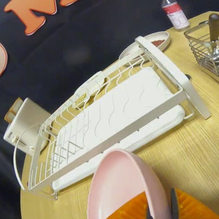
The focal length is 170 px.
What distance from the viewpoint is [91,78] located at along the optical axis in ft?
2.202

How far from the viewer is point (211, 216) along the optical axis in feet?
0.220

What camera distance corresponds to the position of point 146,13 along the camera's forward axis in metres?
0.601

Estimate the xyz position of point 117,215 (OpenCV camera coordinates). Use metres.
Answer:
(-0.001, 0.078, 0.089)

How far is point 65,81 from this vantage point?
2.618 feet

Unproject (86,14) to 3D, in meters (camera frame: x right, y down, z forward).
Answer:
(-0.134, -0.455, 0.600)

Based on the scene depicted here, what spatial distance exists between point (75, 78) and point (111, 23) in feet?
1.087

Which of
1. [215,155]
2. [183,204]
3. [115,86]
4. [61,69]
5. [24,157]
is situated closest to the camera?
[183,204]

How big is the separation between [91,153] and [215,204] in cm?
17.7

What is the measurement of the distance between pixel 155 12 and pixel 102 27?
23.8 cm

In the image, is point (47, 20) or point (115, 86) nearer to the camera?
point (115, 86)

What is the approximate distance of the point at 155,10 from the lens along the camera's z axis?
0.590 metres

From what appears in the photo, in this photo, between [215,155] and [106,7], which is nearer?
[215,155]

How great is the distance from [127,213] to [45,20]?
79.3 centimetres

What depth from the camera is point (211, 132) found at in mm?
194

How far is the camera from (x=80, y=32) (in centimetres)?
65.2

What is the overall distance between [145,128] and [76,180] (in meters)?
0.196

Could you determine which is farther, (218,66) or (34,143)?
(34,143)

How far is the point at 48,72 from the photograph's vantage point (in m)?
0.757

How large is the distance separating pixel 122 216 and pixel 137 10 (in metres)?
0.766

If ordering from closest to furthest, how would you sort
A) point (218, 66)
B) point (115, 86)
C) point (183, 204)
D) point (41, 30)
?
point (183, 204)
point (218, 66)
point (115, 86)
point (41, 30)

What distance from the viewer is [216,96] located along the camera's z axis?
0.761 feet

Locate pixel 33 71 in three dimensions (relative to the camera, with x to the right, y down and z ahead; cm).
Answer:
(-38.7, -21.4, 74.5)
